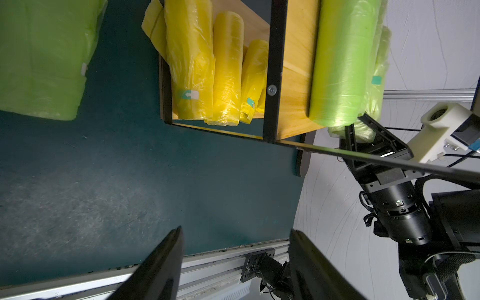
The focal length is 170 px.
> To centre the lime green roll seen at (349, 18) in the next shot, should the wrist yaw left or right?
Right
> Which side of the lime green roll seen at (349, 18), right or left, should a spoon go if it must sit between the lime green roll seen at (349, 18) and the yellow roll seen at (255, 64) in the picture?
Left
> Should the photographer's focus distance for the lime green roll seen at (349, 18) be set farther or nearer compared with that for the yellow roll seen at (255, 64)?
Nearer
